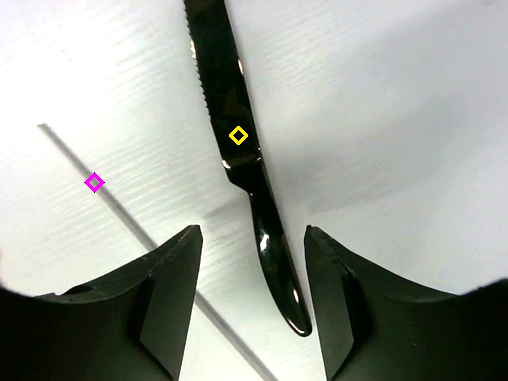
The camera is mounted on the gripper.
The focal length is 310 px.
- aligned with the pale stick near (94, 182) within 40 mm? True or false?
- false
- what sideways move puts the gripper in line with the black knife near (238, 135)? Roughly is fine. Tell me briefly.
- 6 mm left.
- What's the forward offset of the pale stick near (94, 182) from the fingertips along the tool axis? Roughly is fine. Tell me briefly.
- Close to 18 mm.
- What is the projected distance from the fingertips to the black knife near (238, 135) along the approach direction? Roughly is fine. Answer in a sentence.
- That'd be 31 mm.
